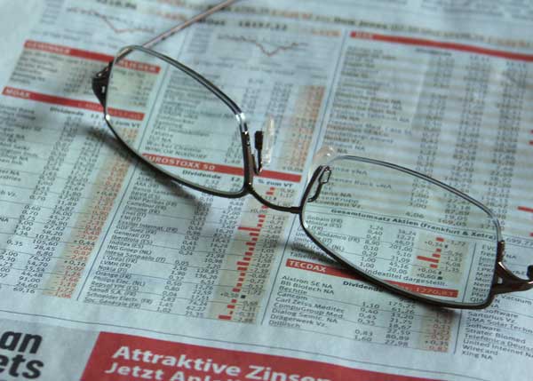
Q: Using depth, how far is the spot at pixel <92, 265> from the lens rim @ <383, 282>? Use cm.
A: It comes to 6.9 cm.
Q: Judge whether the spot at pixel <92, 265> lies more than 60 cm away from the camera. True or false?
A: false
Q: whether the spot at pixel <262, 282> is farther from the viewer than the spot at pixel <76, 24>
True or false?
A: false
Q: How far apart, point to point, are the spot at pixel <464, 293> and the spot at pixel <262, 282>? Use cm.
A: Close to 4.7 cm.
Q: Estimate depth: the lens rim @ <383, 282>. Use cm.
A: Looks like 25.0 cm.
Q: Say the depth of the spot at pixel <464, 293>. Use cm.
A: 24.9 cm from the camera.
